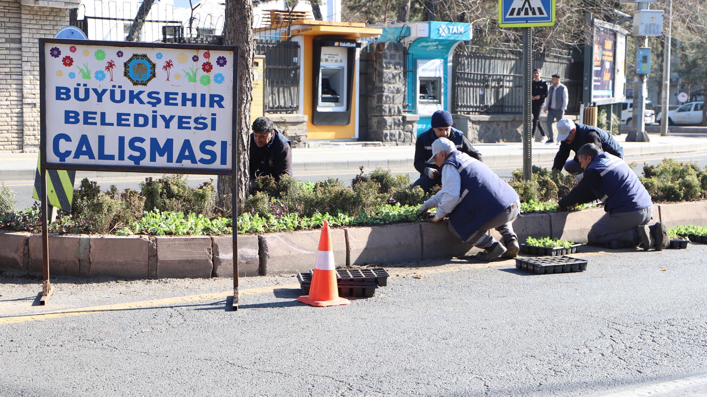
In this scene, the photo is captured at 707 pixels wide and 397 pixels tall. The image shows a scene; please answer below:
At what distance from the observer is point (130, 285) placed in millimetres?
6004

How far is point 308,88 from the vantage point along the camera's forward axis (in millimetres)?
20016

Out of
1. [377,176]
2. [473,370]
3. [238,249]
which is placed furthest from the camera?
[377,176]

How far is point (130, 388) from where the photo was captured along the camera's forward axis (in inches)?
155

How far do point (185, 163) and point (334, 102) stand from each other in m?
15.1

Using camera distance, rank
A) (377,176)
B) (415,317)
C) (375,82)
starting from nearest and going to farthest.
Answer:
1. (415,317)
2. (377,176)
3. (375,82)

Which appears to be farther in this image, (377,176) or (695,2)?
(695,2)

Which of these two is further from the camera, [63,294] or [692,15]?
[692,15]

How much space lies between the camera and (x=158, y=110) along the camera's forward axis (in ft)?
18.7

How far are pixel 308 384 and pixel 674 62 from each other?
51.6 metres

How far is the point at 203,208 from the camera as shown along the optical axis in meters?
7.13

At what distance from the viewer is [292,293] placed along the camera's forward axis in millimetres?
5965

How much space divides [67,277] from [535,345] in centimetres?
364

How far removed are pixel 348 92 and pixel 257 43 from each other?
2.89 meters

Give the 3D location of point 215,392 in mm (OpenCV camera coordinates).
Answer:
(-685, 967, 3908)

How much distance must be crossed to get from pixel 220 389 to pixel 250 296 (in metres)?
1.89

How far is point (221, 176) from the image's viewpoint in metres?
7.77

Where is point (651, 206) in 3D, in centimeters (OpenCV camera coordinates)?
(302, 8, 796)

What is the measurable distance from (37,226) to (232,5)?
2.69m

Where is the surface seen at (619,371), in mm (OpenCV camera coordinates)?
(1465, 953, 4316)

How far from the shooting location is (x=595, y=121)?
2455cm

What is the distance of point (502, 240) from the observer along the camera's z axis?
7445 millimetres

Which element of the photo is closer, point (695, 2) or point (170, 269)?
point (170, 269)
